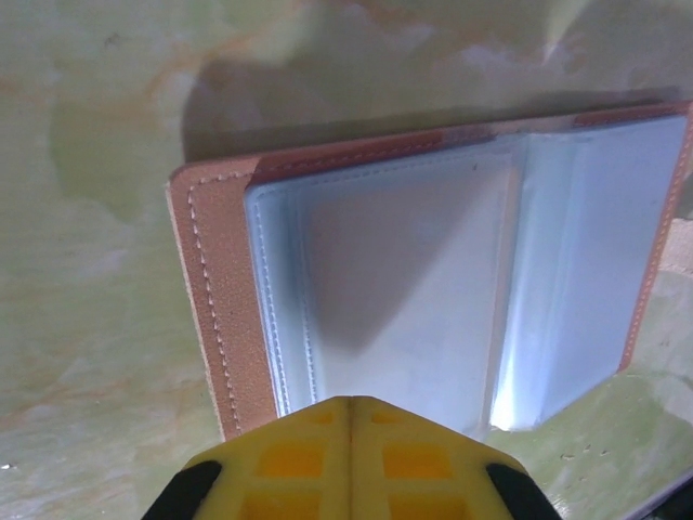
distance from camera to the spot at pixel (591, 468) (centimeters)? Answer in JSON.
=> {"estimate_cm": 21.5}
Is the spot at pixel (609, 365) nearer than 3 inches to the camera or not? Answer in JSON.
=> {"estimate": false}
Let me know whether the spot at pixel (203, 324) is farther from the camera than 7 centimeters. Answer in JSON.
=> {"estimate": true}
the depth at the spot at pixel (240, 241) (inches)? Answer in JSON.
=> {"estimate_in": 3.2}
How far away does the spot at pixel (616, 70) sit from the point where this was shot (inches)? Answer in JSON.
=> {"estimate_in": 4.7}
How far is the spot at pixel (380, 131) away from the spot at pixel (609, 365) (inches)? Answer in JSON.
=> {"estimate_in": 5.1}
